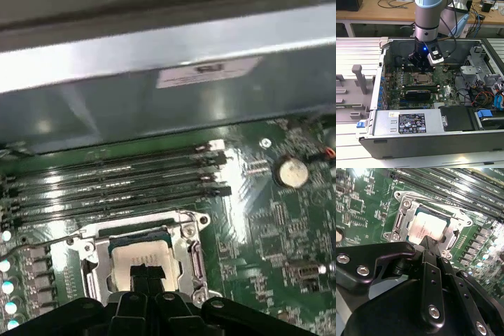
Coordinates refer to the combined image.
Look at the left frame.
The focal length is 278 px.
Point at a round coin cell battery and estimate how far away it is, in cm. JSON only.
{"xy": [289, 170], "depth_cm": 19.1}
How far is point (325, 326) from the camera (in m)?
0.20
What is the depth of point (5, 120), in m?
0.11
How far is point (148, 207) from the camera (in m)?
0.19
